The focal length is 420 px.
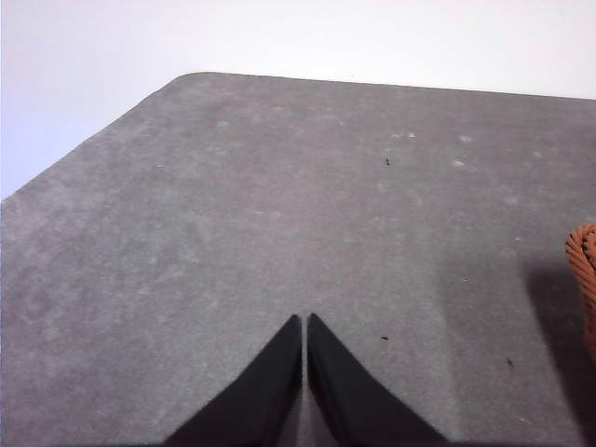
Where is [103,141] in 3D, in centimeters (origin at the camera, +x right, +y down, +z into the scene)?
(-24.0, -9.6, 49.6)

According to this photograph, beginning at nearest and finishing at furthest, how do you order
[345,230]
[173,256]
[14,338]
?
[14,338] → [173,256] → [345,230]

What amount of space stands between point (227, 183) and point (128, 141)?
6.30 inches

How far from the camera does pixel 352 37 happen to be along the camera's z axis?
67.4cm

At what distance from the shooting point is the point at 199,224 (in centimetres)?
36.6

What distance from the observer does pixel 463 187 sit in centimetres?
43.2

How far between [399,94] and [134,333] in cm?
55.1

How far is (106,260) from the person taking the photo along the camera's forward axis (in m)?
0.324

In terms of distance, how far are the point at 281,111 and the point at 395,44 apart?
0.227 metres

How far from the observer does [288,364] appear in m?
0.094

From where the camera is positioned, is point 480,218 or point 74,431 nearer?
point 74,431

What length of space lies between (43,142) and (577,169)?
2.951 ft

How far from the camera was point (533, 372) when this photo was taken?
25.2cm

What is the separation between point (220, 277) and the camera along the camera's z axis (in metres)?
0.312

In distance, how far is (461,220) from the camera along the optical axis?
0.384 metres

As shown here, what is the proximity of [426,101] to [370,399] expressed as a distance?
2.080ft

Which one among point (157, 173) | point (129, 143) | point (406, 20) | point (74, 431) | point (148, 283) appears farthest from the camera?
point (406, 20)

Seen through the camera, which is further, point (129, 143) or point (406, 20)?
point (406, 20)

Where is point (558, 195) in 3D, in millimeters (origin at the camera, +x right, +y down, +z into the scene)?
(248, -28, 425)

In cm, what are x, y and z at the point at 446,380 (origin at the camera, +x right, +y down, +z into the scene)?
(7.9, 9.1, 24.6)

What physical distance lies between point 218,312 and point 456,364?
154mm

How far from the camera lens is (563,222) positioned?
38.5cm

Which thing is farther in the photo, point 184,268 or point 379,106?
point 379,106
